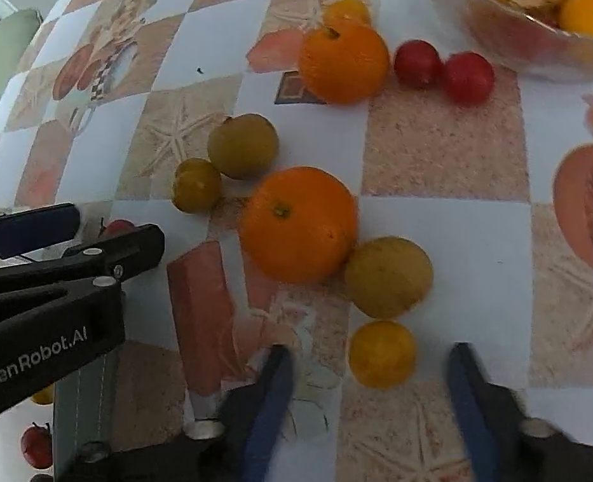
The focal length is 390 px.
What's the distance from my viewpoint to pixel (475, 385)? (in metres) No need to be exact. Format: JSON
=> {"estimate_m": 0.08}
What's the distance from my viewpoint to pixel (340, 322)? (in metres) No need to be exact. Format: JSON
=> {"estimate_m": 0.13}
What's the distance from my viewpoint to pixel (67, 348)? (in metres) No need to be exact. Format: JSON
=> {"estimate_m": 0.08}
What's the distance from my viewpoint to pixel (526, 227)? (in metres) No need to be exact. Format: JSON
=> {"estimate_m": 0.12}
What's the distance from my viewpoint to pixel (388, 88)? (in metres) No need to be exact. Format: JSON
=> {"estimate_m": 0.15}
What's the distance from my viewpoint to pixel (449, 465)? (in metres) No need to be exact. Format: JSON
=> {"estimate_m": 0.11}
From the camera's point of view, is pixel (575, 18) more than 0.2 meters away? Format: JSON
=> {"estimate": false}
